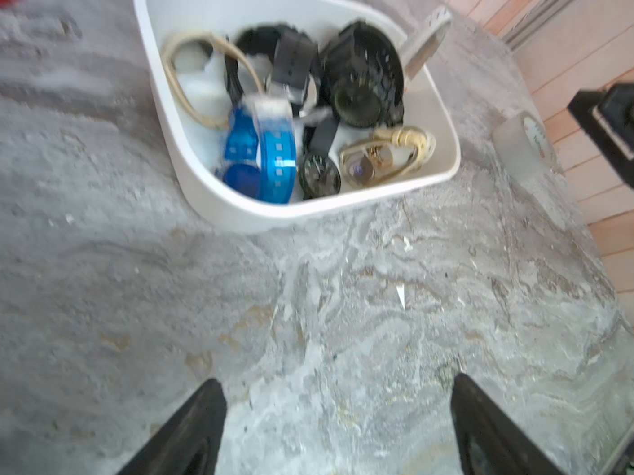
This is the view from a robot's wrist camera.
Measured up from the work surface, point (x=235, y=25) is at 38 mm.
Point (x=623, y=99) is 176 mm above the work surface.
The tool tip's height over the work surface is 108 mm.
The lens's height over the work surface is 199 mm.
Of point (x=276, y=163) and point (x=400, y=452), point (x=400, y=452) is lower.
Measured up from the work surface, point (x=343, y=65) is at 62 mm.
